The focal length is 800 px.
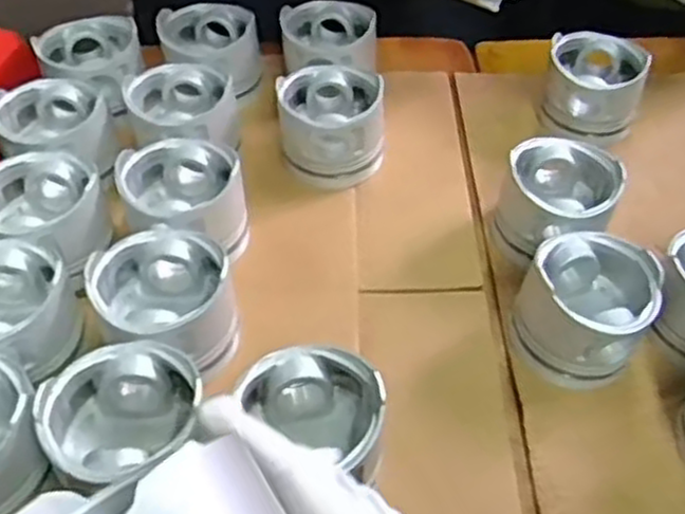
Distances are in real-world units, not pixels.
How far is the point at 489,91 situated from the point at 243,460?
693mm

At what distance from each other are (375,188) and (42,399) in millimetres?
371

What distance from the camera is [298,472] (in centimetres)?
32.2

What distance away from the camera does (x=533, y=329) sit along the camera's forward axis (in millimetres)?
641

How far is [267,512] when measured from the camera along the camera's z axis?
0.963 feet

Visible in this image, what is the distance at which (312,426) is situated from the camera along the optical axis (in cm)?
59.1

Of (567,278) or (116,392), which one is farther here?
(567,278)

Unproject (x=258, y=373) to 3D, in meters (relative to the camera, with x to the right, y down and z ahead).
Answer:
(-0.057, 0.080, 0.569)

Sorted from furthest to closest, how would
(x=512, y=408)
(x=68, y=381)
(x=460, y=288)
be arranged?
(x=460, y=288), (x=512, y=408), (x=68, y=381)

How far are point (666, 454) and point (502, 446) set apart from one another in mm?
137

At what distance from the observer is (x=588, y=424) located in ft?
2.066

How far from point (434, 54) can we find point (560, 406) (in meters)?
0.477

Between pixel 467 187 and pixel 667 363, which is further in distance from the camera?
pixel 467 187

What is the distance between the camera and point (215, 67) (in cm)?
80.5

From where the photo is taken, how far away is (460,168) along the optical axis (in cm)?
80.0

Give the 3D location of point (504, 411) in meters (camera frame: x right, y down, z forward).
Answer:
(0.127, 0.120, 0.623)

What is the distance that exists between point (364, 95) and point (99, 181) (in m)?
0.271

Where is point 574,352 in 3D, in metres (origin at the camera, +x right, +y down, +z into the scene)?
(0.183, 0.075, 0.623)

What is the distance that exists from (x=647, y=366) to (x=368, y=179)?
316 millimetres

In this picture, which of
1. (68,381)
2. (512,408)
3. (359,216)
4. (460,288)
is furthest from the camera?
(359,216)

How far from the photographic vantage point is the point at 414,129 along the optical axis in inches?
32.77

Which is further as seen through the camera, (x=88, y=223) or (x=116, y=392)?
(x=88, y=223)

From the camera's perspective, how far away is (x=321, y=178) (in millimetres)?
803
